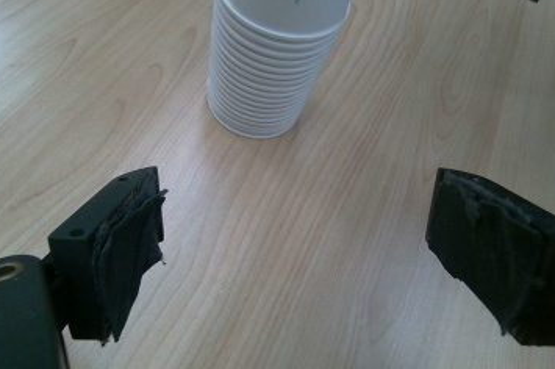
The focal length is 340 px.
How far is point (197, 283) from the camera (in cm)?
20.0
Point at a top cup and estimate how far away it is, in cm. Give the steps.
Location: (299, 16)
Edges: (239, 17), (346, 17)
Apparent size = 346 − 239 = 107 px
True size ≈ 5.4 cm
Distance from the camera = focal length × true size / apparent size = 340 × 5.4 / 107 = 17.2 cm
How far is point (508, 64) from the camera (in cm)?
33.9
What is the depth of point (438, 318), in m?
0.217
